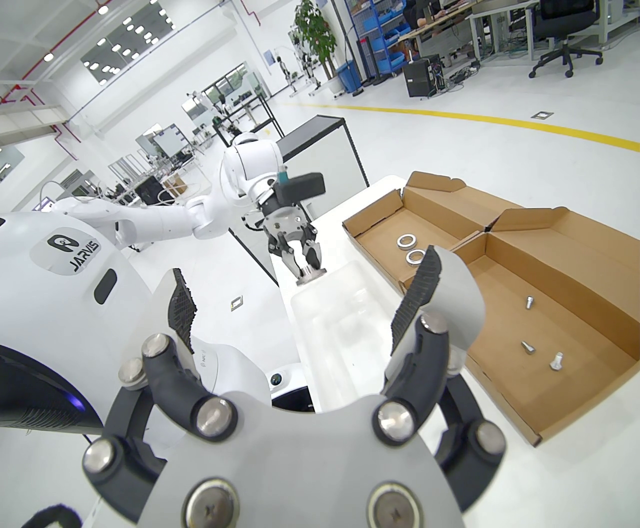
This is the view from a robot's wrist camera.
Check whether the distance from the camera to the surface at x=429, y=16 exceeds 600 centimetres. no
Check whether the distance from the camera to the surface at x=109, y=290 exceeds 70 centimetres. no
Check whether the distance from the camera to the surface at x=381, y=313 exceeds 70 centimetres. no
